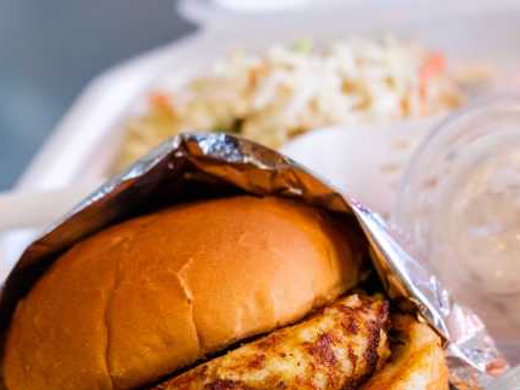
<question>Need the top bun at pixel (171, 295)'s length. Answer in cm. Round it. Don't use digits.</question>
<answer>ten centimetres</answer>
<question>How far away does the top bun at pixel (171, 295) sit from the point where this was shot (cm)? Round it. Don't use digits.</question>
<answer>thirty-four centimetres</answer>
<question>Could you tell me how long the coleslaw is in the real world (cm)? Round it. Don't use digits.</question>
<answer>thirteen centimetres</answer>
